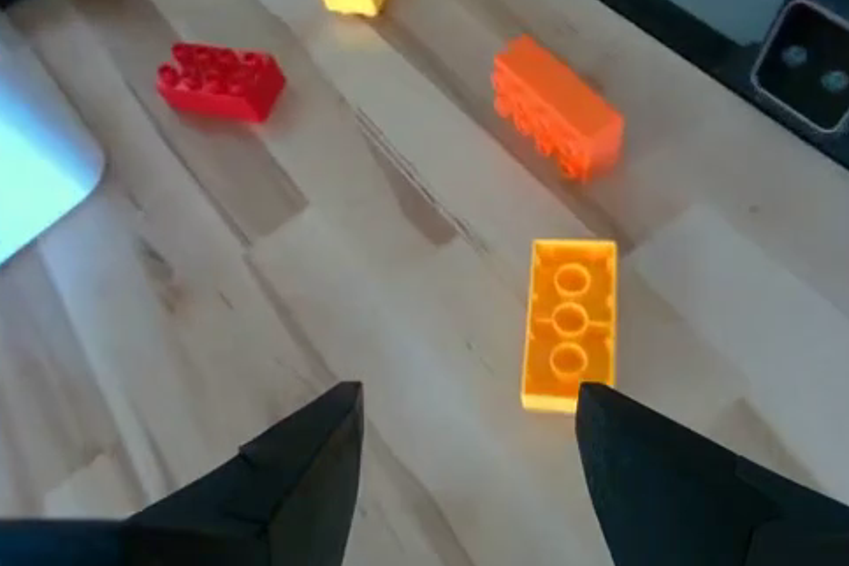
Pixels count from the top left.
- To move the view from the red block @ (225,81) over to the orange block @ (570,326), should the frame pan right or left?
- Right.
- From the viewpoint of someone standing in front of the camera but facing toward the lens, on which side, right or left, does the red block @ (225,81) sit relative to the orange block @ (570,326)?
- Right.
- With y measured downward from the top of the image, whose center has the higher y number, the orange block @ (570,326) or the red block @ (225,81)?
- The orange block.
